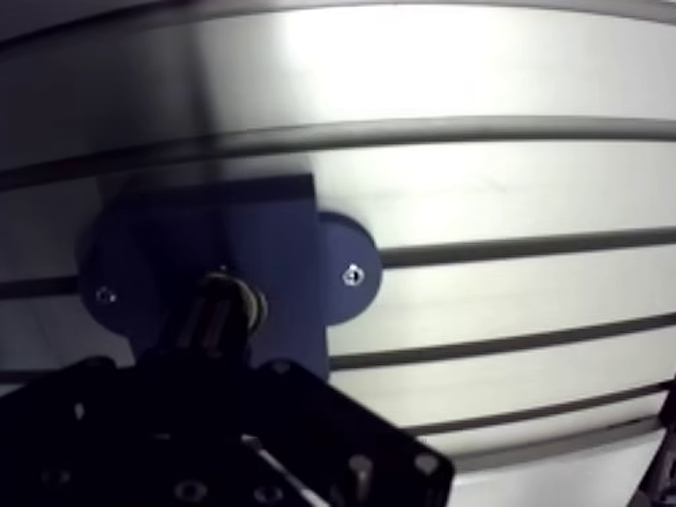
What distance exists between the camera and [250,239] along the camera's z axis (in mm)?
166

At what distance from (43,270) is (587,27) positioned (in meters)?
0.235

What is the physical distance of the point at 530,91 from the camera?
17.3 centimetres

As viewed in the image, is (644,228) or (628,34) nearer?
(628,34)

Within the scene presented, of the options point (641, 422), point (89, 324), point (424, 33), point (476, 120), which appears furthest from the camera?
point (641, 422)

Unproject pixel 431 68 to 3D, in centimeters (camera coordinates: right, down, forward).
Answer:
(3.2, -6.3, 16.7)

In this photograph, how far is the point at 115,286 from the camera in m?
0.168

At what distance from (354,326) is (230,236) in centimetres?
7.4

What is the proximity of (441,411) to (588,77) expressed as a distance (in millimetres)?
167

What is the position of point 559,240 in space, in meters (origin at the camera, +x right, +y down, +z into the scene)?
(0.096, -0.006, 0.209)

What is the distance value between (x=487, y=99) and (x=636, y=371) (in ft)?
0.581

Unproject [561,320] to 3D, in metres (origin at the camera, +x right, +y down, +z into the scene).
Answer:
(0.104, 0.030, 0.223)

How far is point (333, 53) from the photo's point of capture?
0.534 feet

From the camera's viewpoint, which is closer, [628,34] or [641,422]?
[628,34]

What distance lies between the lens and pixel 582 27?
0.533 ft

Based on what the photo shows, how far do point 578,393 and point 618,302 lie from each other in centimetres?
5.6

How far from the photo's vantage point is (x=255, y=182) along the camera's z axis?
0.176 m

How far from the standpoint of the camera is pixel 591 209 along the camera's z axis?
197 mm

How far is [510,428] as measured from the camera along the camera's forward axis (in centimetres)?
25.5

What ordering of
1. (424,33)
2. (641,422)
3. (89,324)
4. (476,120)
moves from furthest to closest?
1. (641,422)
2. (89,324)
3. (476,120)
4. (424,33)

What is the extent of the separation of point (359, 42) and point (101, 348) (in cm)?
16.6

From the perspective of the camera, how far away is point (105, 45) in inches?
6.04

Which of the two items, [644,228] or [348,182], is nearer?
[348,182]
